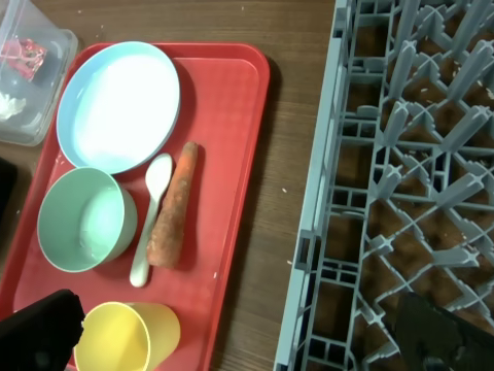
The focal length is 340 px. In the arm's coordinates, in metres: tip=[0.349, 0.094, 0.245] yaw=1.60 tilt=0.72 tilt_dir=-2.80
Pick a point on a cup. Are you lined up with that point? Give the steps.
Cup: at (131, 335)
Going straight down, the gripper lands at: (293, 285)
Offset right in the picture: about -0.178 m
Offset up in the picture: about -0.056 m
Picture right, in the arm's axes = (cos(yaw), sin(yaw)) = (cos(1.60), sin(1.60)) = (-0.029, 1.000)
Picture up, in the arm's axes = (-sin(yaw), cos(yaw)) = (-1.000, -0.029)
Move = offset right * picture right + offset up * picture up = -0.178 * (-0.029, 1.000) + (-0.056) * (-1.000, -0.029) = (0.061, -0.176) m
Goal = tip + move = (0.349, 0.094) + (0.061, -0.176) = (0.410, -0.082) m
Length of the move = sqrt(0.061^2 + (-0.176)^2) = 0.186 m
Lined up (within 0.02 m)? 0.186 >= 0.02, so no
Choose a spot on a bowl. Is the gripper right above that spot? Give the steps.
Bowl: at (87, 214)
Going straight down, the gripper lands at: (293, 285)
Offset right in the picture: about -0.262 m
Offset up in the picture: about 0.077 m
Picture right, in the arm's axes = (cos(yaw), sin(yaw)) = (cos(1.60), sin(1.60)) = (-0.029, 1.000)
Picture up, in the arm's axes = (-sin(yaw), cos(yaw)) = (-1.000, -0.029)
Move = offset right * picture right + offset up * picture up = -0.262 * (-0.029, 1.000) + 0.077 * (-1.000, -0.029) = (-0.069, -0.264) m
Goal = tip + move = (0.349, 0.094) + (-0.069, -0.264) = (0.280, -0.170) m
Length of the move = sqrt((-0.069)^2 + (-0.264)^2) = 0.273 m
Lined up (within 0.02 m)? 0.273 >= 0.02, so no
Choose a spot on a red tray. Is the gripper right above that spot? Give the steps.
Red tray: at (222, 68)
Going straight down, the gripper lands at: (293, 285)
Offset right in the picture: about -0.088 m
Offset up in the picture: about 0.254 m
Picture right, in the arm's axes = (cos(yaw), sin(yaw)) = (cos(1.60), sin(1.60)) = (-0.029, 1.000)
Picture up, in the arm's axes = (-sin(yaw), cos(yaw)) = (-1.000, -0.029)
Move = offset right * picture right + offset up * picture up = -0.088 * (-0.029, 1.000) + 0.254 * (-1.000, -0.029) = (-0.251, -0.095) m
Goal = tip + move = (0.349, 0.094) + (-0.251, -0.095) = (0.098, -0.001) m
Length of the move = sqrt((-0.251)^2 + (-0.095)^2) = 0.268 m
Lined up (within 0.02 m)? 0.268 >= 0.02, so no
